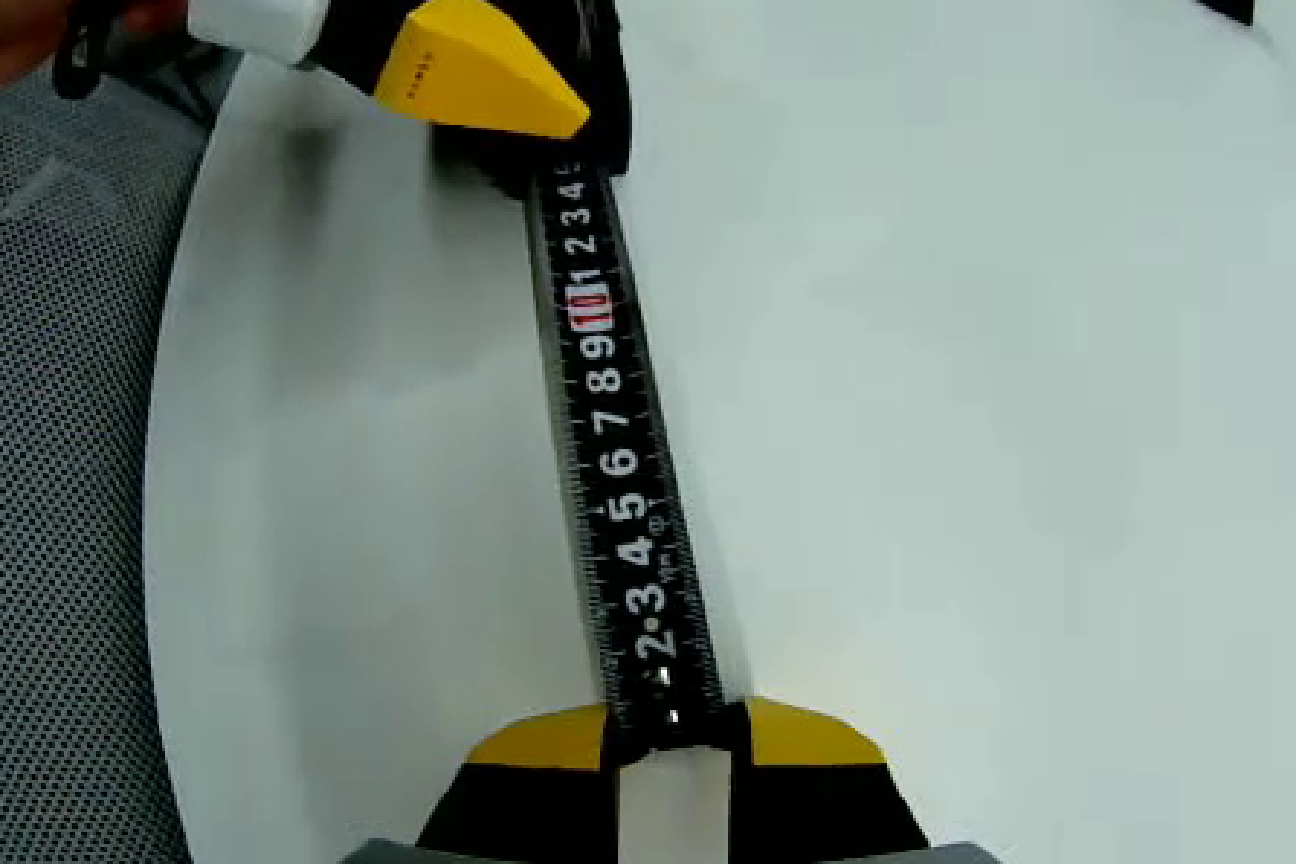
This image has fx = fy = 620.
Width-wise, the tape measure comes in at 2.2 centimeters.
